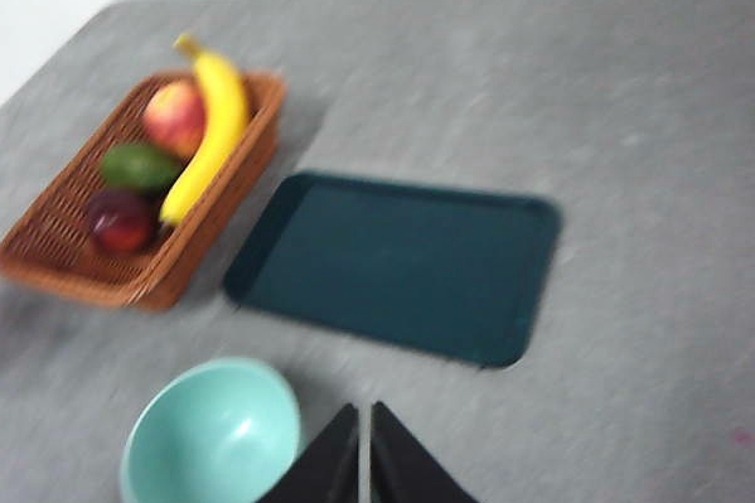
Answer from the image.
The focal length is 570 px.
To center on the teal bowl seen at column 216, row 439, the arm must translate left.
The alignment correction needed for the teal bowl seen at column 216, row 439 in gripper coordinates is 0.103 metres to the left and 0.175 metres down.
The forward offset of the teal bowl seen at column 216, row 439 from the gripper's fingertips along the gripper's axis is 0.233 metres.
